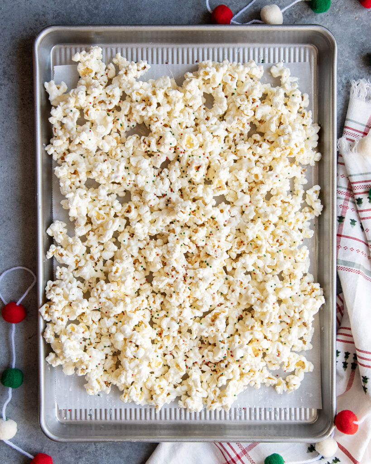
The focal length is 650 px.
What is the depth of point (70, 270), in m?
0.714
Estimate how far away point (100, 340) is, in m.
0.712
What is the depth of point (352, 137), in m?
0.735
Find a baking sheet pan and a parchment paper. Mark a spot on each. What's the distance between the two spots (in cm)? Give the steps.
Baking sheet pan: pixel (188, 54), depth ≈ 72.4 cm
Parchment paper: pixel (249, 396), depth ≈ 72.3 cm
Gap in the image plane ≈ 38.8 cm
Depth gap = 72.4 − 72.3 = 0.1 cm
Straight-line distance = √(gap in the image plane² + depth gap²) = √(38.8² + 0.1²) = 38.8 cm
